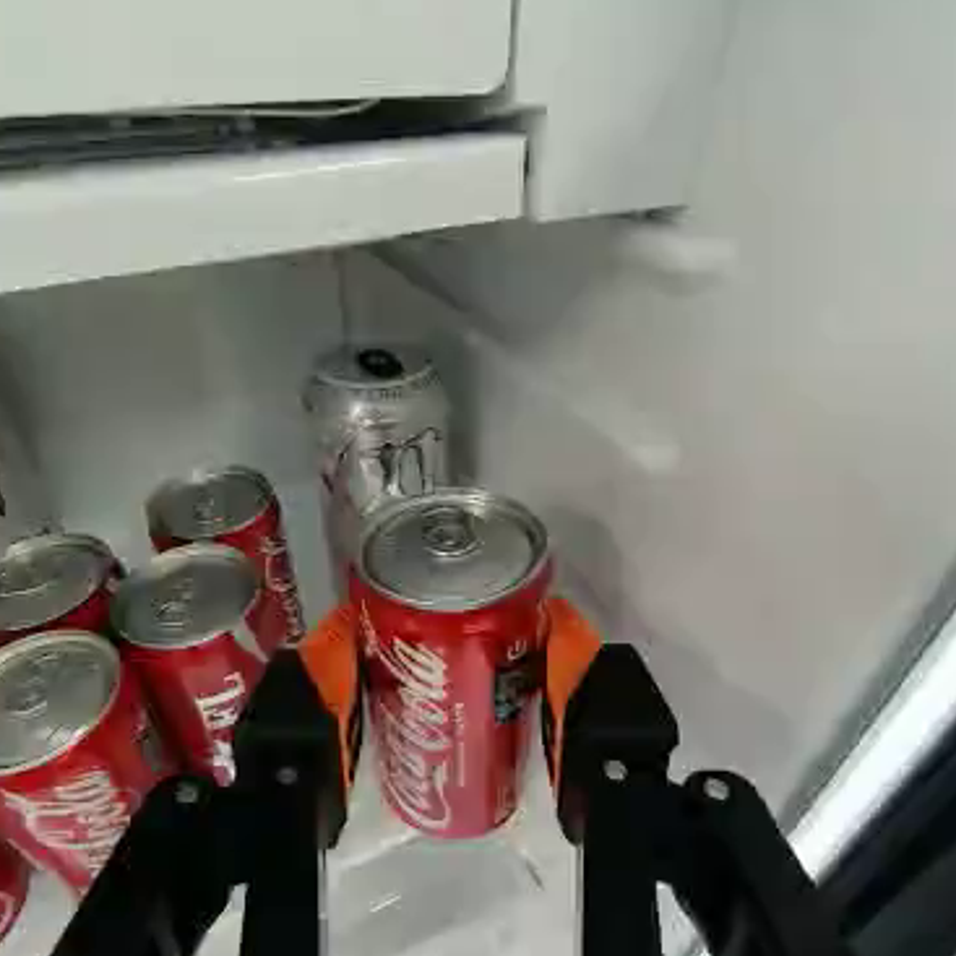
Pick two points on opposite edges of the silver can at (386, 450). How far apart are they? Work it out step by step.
True size ≈ 5.8 cm
Opposite edges: (319, 463), (450, 439)
Size in pixels = sqrt((450 - 319)^2 + (463 - 439)^2) = 133 px
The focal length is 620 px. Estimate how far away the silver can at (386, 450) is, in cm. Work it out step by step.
Distance = focal length * true size / size in pixels = 620 * 5.8 / 133 = 27.0 cm
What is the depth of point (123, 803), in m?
0.199
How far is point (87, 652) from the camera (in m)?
0.206
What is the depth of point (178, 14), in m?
0.095
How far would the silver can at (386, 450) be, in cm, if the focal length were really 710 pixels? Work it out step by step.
Distance = focal length * true size / size in pixels = 710 * 5.8 / 133 = 31.0 cm
